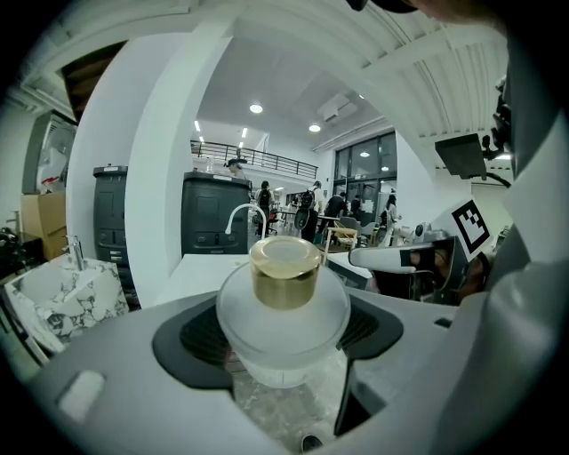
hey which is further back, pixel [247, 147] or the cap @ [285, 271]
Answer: pixel [247, 147]
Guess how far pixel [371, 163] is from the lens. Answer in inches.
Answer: about 176 inches
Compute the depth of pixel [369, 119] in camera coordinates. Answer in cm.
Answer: about 367 centimeters
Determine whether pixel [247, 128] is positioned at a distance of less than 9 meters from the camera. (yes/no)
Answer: yes
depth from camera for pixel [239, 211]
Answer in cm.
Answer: about 105 centimeters
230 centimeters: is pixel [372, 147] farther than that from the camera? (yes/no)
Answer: yes
